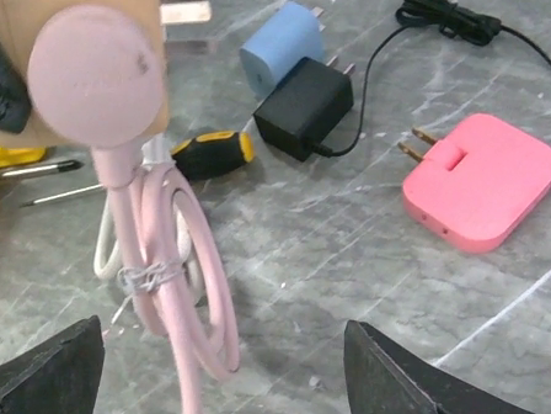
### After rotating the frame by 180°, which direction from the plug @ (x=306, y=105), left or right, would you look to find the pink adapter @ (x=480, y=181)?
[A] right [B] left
B

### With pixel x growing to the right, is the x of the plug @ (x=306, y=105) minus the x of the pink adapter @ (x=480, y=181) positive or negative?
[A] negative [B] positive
A

